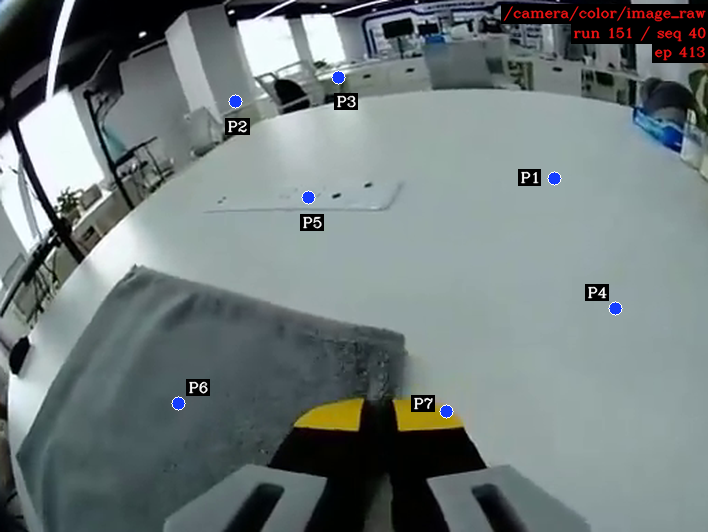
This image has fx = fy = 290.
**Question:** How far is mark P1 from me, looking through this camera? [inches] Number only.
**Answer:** 8.8

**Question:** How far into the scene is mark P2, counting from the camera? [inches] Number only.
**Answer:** 138.5

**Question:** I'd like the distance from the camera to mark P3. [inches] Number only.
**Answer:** 92.0

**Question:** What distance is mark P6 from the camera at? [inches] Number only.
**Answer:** 5.3

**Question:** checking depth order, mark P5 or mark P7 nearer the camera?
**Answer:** mark P7

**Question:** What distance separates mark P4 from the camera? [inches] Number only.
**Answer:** 4.5

